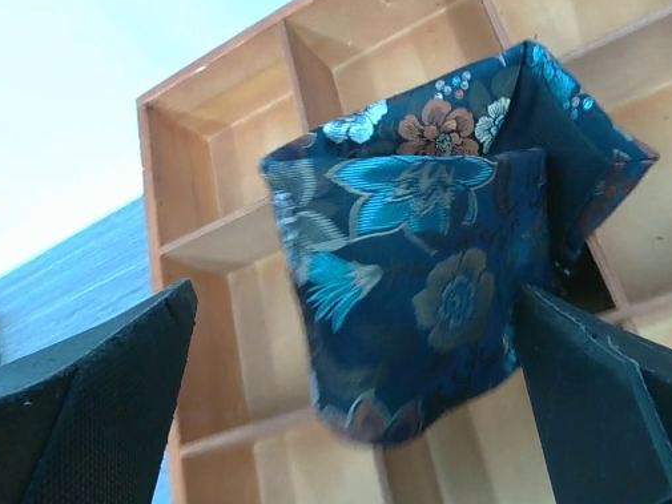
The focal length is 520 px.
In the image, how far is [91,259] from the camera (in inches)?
13.22

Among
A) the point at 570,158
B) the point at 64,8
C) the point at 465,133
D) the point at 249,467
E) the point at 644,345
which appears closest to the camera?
the point at 644,345

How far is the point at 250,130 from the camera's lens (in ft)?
0.939

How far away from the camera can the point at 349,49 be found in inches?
10.06

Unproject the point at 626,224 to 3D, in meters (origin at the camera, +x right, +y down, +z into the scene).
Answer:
(0.108, -0.010, 0.186)

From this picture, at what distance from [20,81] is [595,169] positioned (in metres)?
0.237

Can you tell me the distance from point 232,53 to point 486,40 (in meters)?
0.117

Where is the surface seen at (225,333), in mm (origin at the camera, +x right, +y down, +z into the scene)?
(-52, 39, 256)

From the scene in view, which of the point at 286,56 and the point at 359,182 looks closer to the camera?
the point at 359,182

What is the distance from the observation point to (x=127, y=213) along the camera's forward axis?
12.99 inches

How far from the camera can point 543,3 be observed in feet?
0.719

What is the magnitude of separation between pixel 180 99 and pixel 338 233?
0.605 feet

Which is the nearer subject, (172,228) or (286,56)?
(286,56)

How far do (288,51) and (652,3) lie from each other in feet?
0.499

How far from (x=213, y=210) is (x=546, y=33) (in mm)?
184

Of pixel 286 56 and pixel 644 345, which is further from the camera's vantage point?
pixel 286 56

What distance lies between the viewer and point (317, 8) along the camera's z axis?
0.750ft

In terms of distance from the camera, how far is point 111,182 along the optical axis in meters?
0.323

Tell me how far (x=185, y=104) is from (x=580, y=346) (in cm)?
22.9

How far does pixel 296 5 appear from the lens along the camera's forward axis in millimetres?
227

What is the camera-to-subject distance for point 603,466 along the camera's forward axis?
96 mm

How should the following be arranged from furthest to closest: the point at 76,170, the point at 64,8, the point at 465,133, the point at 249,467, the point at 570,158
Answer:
the point at 76,170 > the point at 249,467 > the point at 64,8 > the point at 465,133 > the point at 570,158

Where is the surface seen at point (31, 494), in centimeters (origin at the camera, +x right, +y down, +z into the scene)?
(-4.3, 3.4, 7.8)
